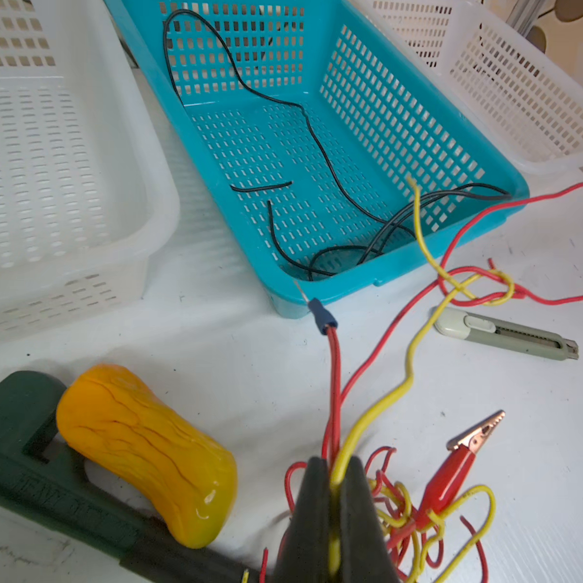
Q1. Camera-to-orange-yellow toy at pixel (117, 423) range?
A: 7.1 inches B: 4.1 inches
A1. A

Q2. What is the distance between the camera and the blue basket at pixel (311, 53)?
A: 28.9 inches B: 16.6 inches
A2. B

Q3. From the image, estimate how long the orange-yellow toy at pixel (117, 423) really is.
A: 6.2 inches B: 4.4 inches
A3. B

